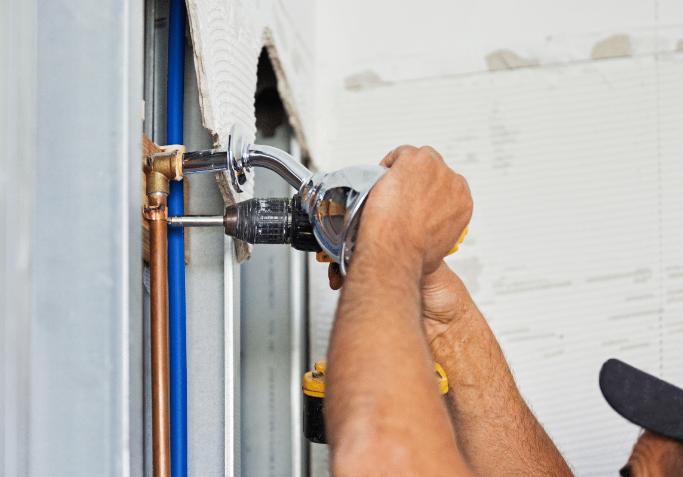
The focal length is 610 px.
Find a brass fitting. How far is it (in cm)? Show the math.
Location: (162, 170)
Edge pixels: (146, 191), (178, 149)
Apparent span = √((178 − 146)² + (191 − 149)²) = 53 px
True span ≈ 4.8 cm
Distance from the camera = focal length × true span / apparent span = 610 × 4.8 / 53 = 55.2 cm
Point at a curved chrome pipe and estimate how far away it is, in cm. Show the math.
Location: (245, 161)
Edge pixels: (184, 154), (309, 170)
Apparent span = √((309 − 184)² + (170 − 154)²) = 126 px
True span ≈ 11.4 cm
Distance from the camera = focal length × true span / apparent span = 610 × 11.4 / 126 = 55.2 cm
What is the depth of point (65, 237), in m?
0.445
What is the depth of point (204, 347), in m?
0.660
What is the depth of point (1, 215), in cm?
44.0
